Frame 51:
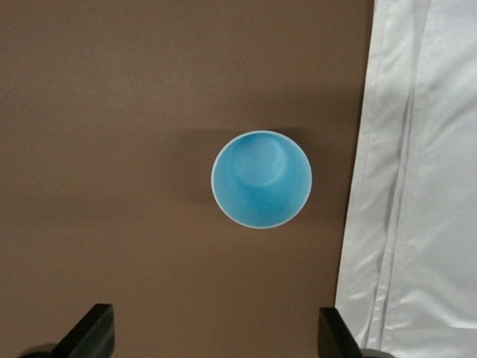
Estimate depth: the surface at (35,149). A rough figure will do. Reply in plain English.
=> Approximately 349 millimetres.
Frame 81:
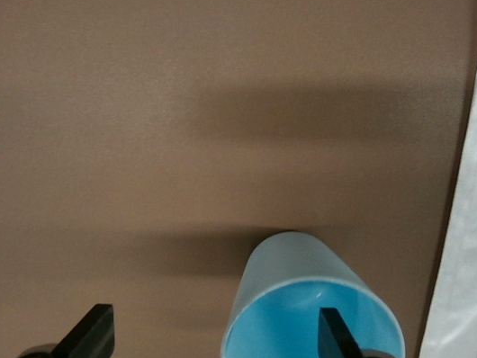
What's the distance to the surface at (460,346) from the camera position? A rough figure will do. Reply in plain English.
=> 226 millimetres or so.
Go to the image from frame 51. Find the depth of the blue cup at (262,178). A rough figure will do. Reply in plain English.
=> It's 348 millimetres away.
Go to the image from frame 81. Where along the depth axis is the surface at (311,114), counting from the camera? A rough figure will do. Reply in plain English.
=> Roughly 203 millimetres.
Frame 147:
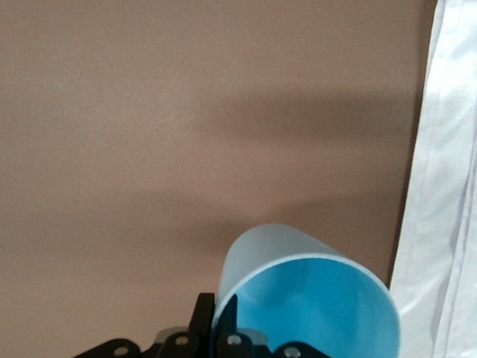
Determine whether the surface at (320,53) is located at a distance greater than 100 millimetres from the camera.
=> yes
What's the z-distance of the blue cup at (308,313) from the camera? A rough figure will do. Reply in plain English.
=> I'd estimate 208 millimetres.
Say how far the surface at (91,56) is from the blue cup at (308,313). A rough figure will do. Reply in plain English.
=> Looks like 224 millimetres.
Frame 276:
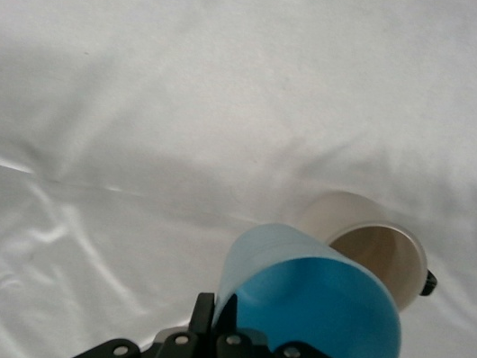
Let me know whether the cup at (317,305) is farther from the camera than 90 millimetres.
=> yes
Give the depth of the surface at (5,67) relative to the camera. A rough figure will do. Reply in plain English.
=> About 307 millimetres from the camera.
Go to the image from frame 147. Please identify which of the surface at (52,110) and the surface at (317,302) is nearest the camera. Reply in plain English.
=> The surface at (317,302) sits closer.
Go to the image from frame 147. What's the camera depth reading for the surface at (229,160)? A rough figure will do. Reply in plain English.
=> Roughly 256 millimetres.
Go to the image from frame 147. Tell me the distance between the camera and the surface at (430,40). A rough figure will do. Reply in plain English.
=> The camera is 236 millimetres from the surface at (430,40).
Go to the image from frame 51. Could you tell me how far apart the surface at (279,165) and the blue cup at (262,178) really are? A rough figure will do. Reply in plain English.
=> Somewhere around 22 millimetres.
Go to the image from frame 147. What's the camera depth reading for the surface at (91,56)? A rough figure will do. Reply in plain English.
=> Close to 245 millimetres.
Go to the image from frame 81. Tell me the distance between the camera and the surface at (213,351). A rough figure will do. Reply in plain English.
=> Estimated at 235 millimetres.
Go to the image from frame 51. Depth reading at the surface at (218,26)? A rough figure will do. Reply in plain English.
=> It's about 318 millimetres away.
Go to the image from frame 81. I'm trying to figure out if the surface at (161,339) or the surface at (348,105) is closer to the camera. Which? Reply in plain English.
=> That's the surface at (348,105).
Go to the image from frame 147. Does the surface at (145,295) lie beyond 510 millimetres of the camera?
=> no
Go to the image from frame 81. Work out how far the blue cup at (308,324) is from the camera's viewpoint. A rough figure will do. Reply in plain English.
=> I'd say 212 millimetres.
